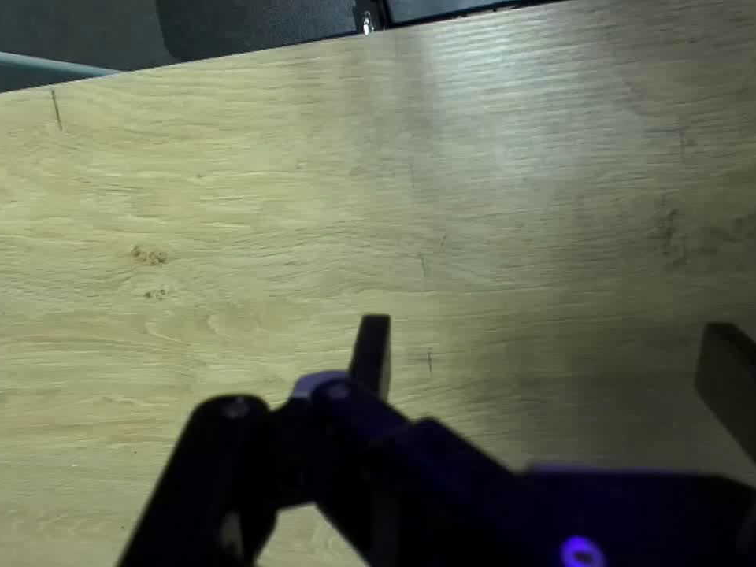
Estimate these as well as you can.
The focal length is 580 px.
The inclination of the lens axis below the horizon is 69 degrees.
